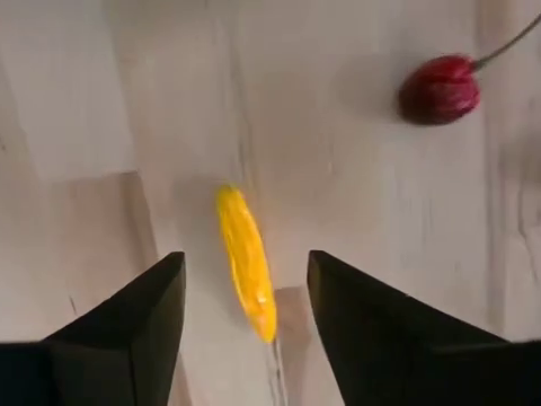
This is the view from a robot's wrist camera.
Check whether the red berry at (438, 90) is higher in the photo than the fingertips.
Yes.
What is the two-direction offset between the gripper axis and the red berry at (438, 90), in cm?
In the tool frame, pointing the fingers straight at the red berry at (438, 90) calls for a shift of 5.8 cm to the right and 4.9 cm up.
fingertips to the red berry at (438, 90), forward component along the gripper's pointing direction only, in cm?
The along-axis distance from the fingertips to the red berry at (438, 90) works out to 2.1 cm.
